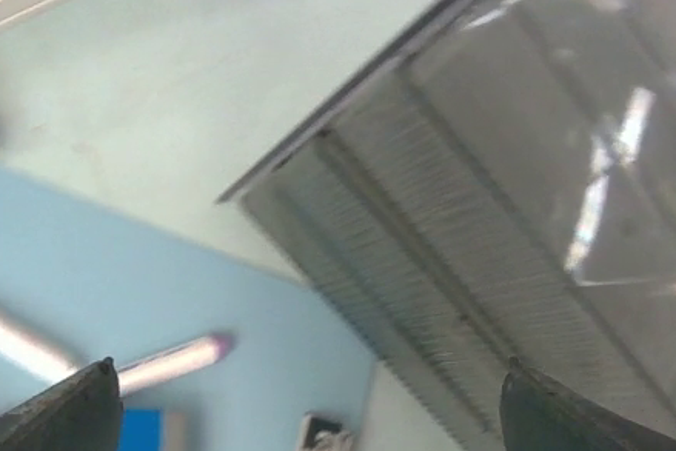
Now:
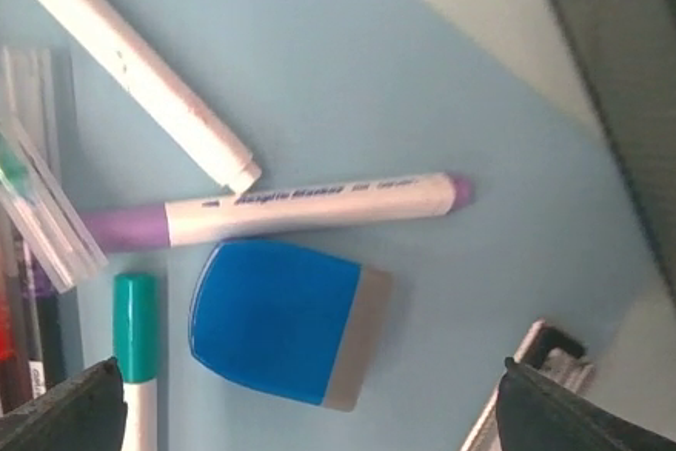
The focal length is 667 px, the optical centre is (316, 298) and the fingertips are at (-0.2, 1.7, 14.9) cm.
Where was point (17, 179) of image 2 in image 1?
out of view
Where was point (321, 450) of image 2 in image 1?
out of view
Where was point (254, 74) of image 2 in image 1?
[68, 306]
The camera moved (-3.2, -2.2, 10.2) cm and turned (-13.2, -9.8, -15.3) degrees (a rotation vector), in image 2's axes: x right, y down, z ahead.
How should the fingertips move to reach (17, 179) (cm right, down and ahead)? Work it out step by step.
Same point in image 1: out of view, so can't triangulate
Depth by eye ≈ 16.6 cm
Right of the camera = (x - centre x) · depth / focal length = (17 - 316) · 16.6 / 667 = -7.4 cm
Down from the camera = (y - centre y) · depth / focal length = (179 - 298) · 16.6 / 667 = -3.0 cm
Offset = (right, down, depth) - fingertips = (-7.4, -3.0, 16.6) - (-0.2, 1.7, 14.9) = (-7.2, -4.7, 1.7) cm
If I closed now, would that point be between the fingertips? no
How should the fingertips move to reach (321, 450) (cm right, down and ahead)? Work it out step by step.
Same point in image 1: out of view, so can't triangulate
Depth by eye ≈ 21.6 cm
Right of the camera = (x - centre x) · depth / focal length = (321 - 316) · 21.6 / 667 = 0.2 cm
Down from the camera = (y - centre y) · depth / focal length = (450 - 298) · 21.6 / 667 = 4.9 cm
Offset = (right, down, depth) - fingertips = (0.2, 4.9, 21.6) - (-0.2, 1.7, 14.9) = (0.4, 3.2, 6.7) cm
If I closed now, would that point be between the fingertips? no
